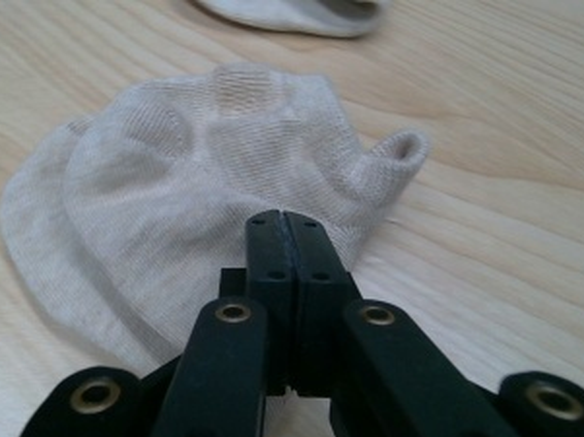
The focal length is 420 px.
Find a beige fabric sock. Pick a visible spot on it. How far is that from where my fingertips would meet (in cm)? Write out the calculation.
Where the fingertips would meet: at (279, 257), depth: about 11.2 cm
Beige fabric sock: at (220, 146), depth: about 10.5 cm
Forward = object depth - fingertip depth = 10.5 - 11.2 = -0.7 cm
Right of the fingertips: about -1.5 cm
Down from the fingertips: about -2.8 cm
Distance = sqrt(forward^2 + right^2 + down^2) = sqrt((-0.7)^2 + (-1.5)^2 + (-2.8)^2) = 3.3 cm
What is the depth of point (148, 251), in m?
0.094
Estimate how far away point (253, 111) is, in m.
0.108
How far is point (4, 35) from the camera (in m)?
0.159
